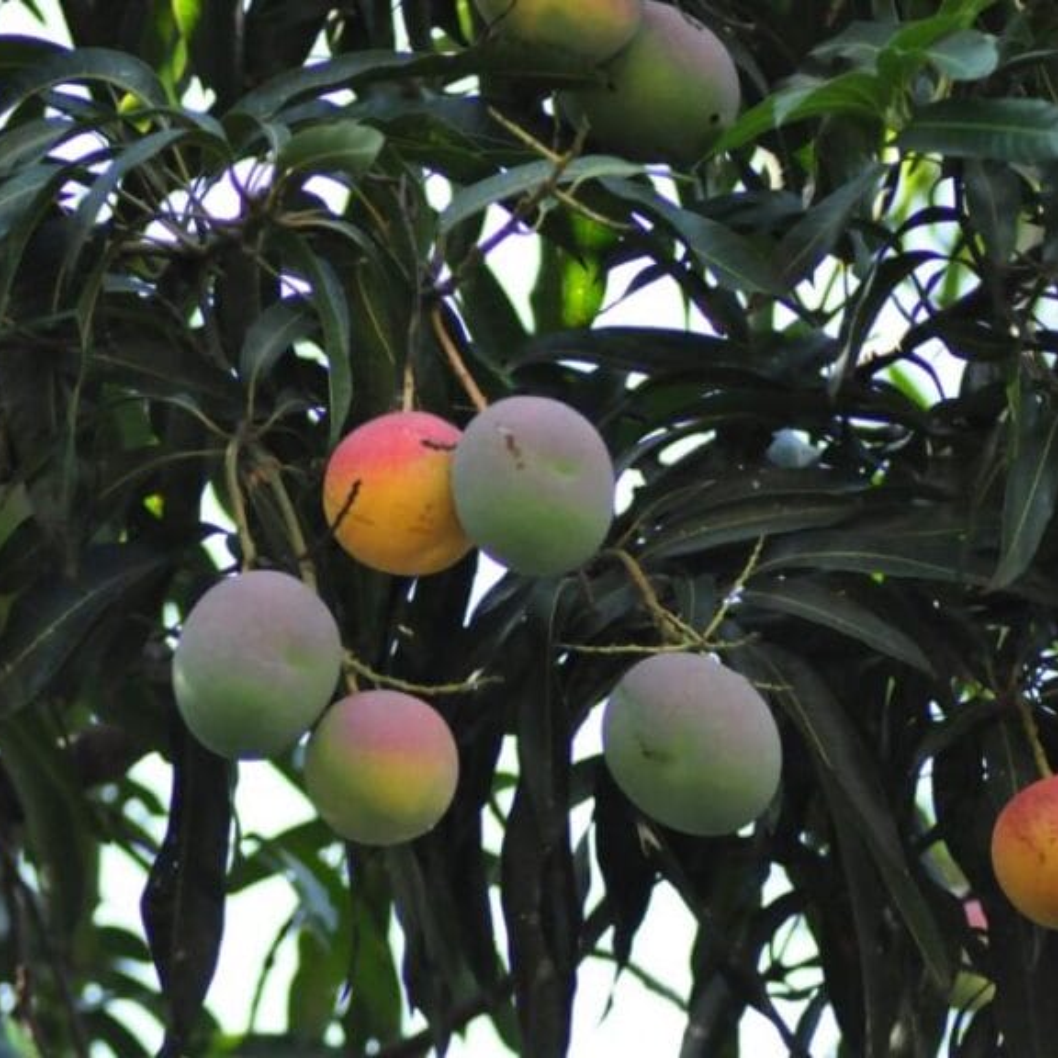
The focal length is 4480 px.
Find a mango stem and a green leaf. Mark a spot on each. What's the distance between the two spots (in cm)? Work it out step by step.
Mango stem: pixel (406, 684), depth ≈ 246.9 cm
Green leaf: pixel (853, 785), depth ≈ 261.3 cm
Gap in the image plane ≈ 26.5 cm
Depth gap = 261.3 - 246.9 = 14.4 cm
Straight-line distance = sqrt(gap in the image plane^2 + depth gap^2) = sqrt(26.5^2 + 14.4^2) = 30.2 cm
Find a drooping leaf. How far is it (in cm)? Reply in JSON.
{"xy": [1007, 131], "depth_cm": 252.6}
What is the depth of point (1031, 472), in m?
2.583
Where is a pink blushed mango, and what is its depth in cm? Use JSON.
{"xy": [395, 495], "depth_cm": 236.9}
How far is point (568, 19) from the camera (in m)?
2.676
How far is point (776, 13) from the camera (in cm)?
299.0
